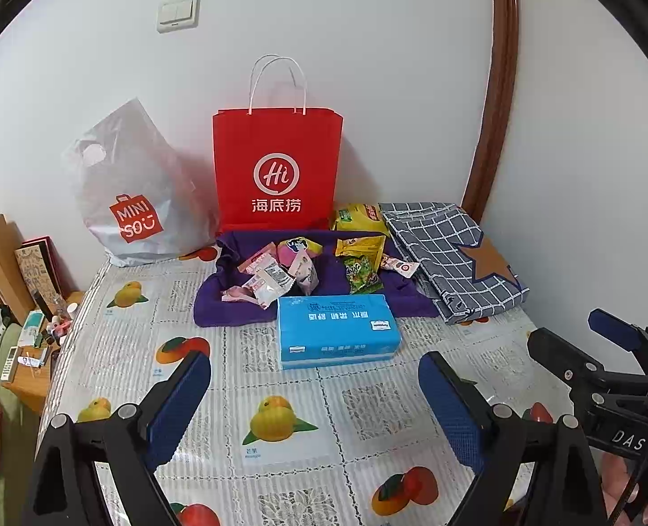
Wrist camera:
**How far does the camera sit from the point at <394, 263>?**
49.0 cm.

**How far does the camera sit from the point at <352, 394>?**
32.3 cm.

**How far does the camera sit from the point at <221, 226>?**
53.2 cm.

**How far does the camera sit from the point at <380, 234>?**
58.3 cm.

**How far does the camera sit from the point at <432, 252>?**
56.3 cm.

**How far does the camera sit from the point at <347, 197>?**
68.5 cm.

